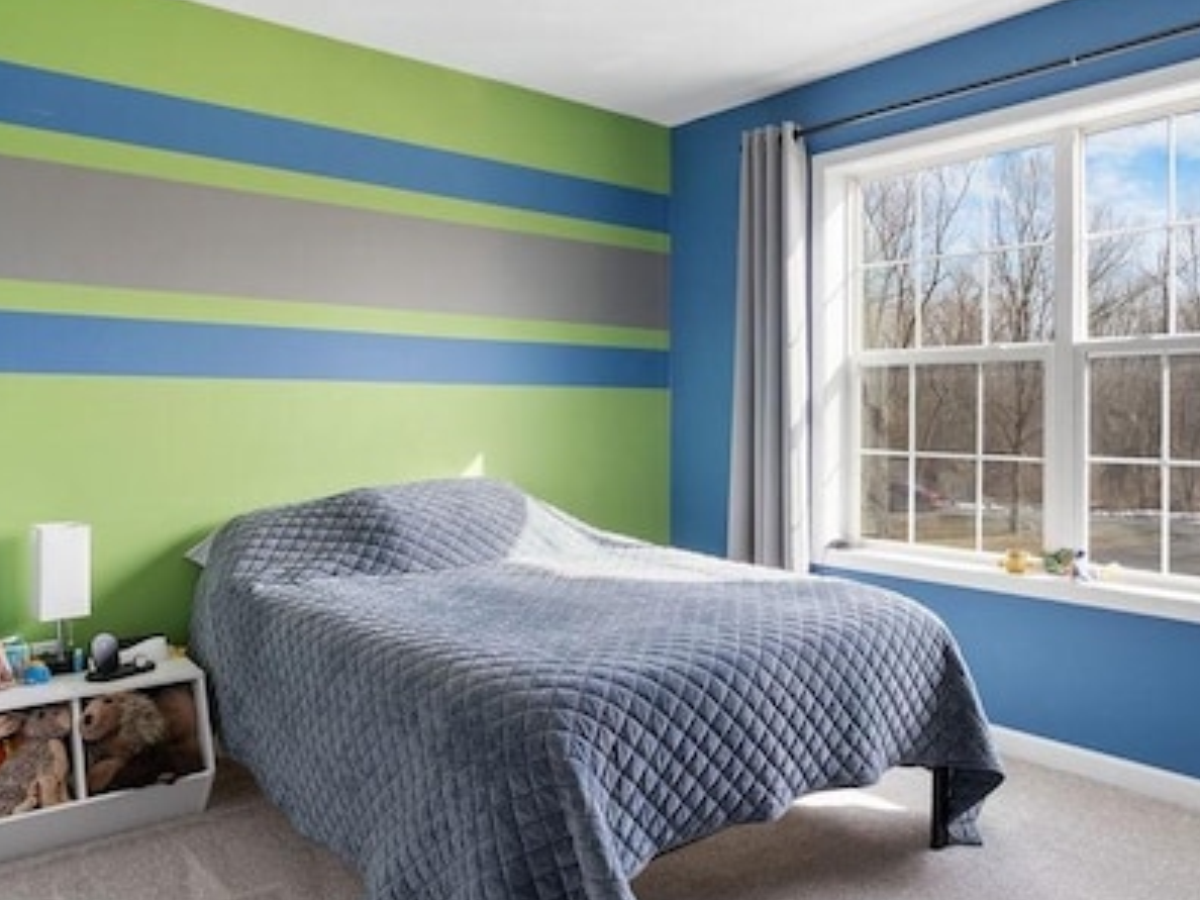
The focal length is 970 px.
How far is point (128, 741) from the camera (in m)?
2.67
